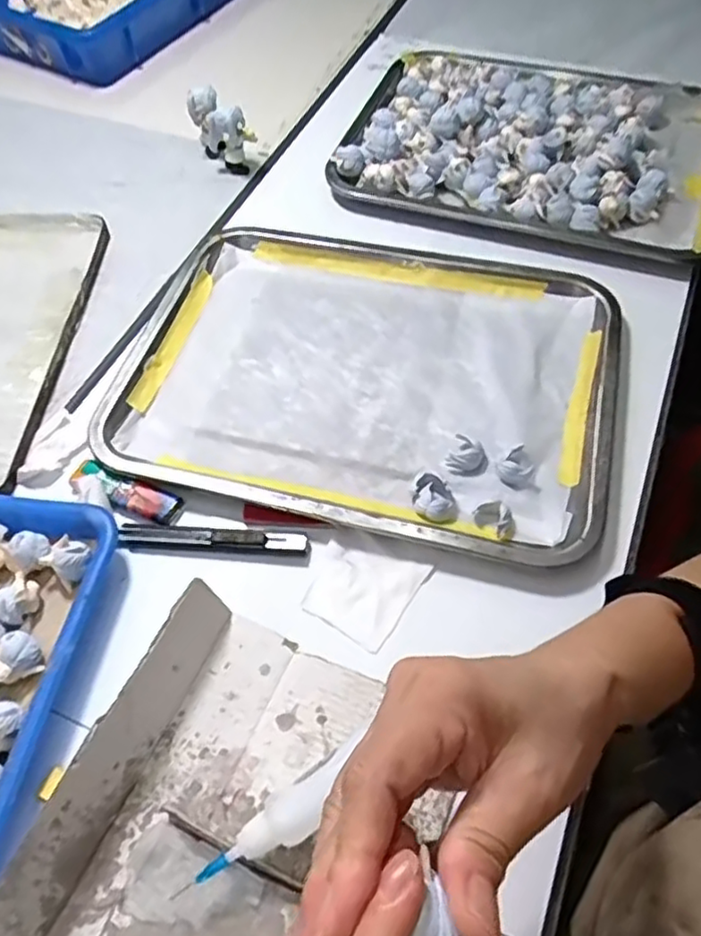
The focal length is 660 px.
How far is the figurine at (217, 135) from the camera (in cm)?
63.1
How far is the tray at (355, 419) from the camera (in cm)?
48.7
